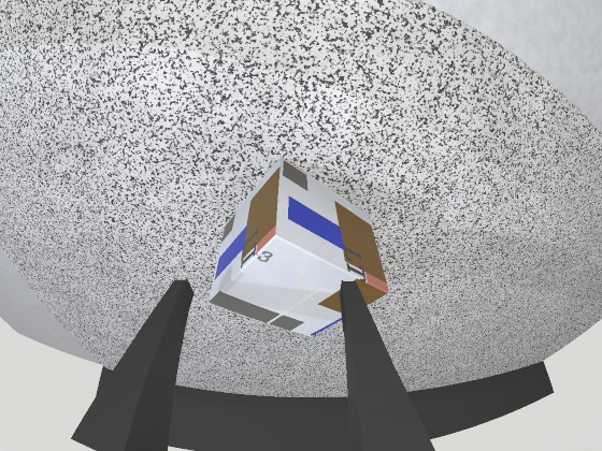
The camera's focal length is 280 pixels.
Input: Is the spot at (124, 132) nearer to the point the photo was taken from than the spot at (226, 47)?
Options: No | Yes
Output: No
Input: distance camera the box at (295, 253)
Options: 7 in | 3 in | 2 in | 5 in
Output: 5 in
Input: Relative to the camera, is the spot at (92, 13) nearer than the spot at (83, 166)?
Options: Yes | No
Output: Yes
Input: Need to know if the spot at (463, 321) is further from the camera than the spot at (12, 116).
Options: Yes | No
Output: Yes
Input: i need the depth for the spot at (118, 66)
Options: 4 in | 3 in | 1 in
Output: 4 in
